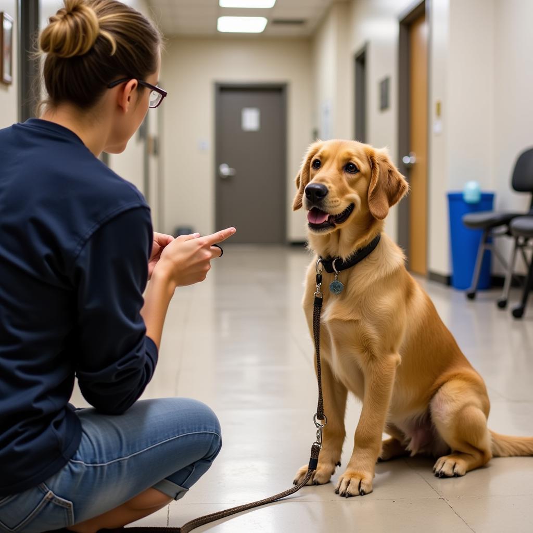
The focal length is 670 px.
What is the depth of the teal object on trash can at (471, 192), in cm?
580.5
